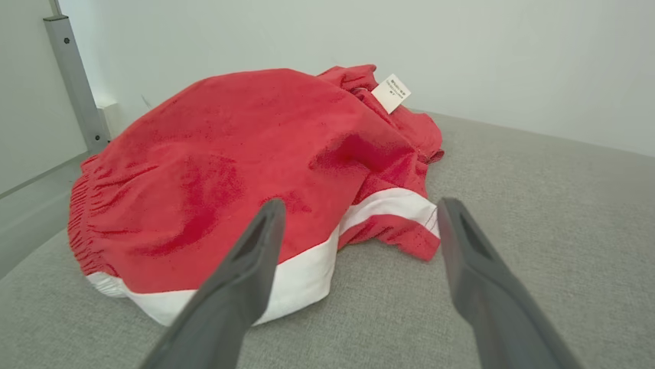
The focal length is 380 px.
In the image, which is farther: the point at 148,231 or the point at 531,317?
the point at 148,231

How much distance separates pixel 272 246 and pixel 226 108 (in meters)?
0.219

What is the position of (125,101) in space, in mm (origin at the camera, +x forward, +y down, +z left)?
(997, -213, 516)

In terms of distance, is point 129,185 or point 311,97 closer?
point 129,185

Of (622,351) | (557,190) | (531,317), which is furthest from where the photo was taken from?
(557,190)

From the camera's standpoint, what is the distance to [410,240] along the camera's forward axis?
260 millimetres

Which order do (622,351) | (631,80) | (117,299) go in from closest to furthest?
(622,351)
(117,299)
(631,80)

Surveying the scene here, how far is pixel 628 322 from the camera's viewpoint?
0.213 metres

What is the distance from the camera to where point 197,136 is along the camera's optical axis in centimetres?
28.1

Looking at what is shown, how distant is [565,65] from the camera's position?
582 millimetres

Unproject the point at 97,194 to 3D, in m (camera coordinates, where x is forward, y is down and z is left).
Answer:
(0.245, 0.007, 0.146)

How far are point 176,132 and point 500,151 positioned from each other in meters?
0.324

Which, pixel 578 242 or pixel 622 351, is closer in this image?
pixel 622 351

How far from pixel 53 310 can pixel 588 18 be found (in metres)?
0.732

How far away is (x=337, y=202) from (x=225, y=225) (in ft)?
0.246

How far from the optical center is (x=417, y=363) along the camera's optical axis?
20.4 centimetres

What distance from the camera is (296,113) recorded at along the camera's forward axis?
0.295 m

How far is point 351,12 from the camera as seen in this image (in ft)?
2.232

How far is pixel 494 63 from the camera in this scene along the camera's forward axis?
622mm

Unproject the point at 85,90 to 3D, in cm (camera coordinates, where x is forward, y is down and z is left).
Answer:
(92.8, -22.4, 57.7)

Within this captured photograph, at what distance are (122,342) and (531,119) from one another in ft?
2.200

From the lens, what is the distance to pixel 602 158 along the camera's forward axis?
1.304 ft

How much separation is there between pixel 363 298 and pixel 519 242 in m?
0.131
